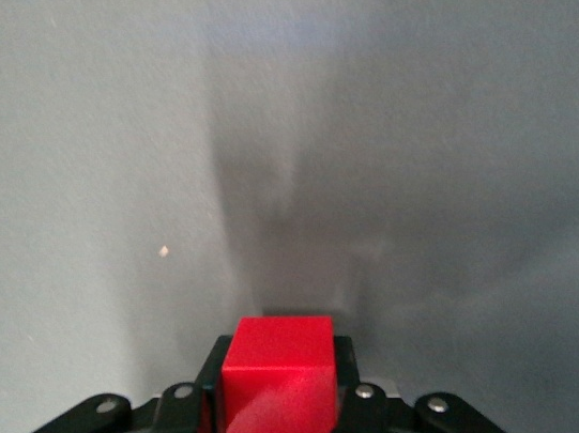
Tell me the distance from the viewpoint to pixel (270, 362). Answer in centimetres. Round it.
Roughly 12cm from the viewpoint.

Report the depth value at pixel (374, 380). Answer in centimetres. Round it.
18cm.

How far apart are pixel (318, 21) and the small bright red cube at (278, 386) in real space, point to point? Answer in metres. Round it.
About 0.11m apart.

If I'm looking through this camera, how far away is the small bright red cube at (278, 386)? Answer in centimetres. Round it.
Depth: 12cm.

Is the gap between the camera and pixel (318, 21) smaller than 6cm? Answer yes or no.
no

